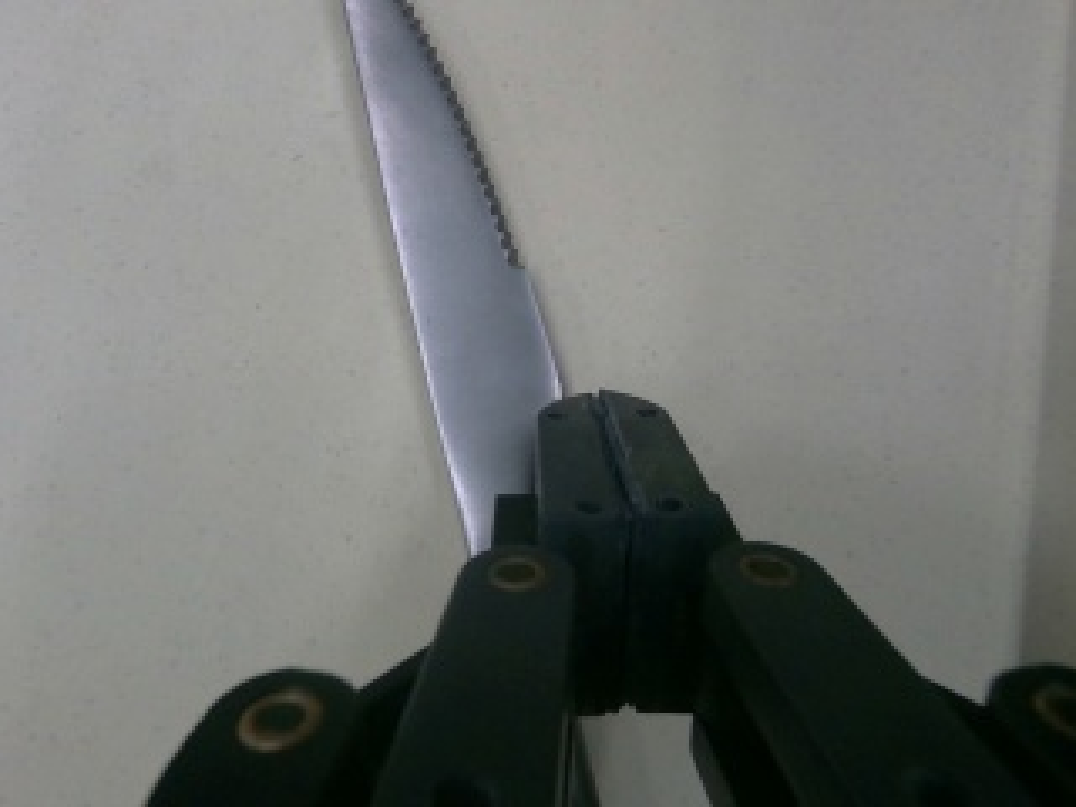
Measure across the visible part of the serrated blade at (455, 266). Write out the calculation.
True span ~ 1.9 cm
Edge pixels: (404, 279), (512, 252)
Span in the image = sqrt((512 - 404)**2 + (279 - 252)**2) = 111 px
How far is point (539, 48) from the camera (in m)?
0.138
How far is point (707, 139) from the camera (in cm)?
13.6
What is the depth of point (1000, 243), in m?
0.132
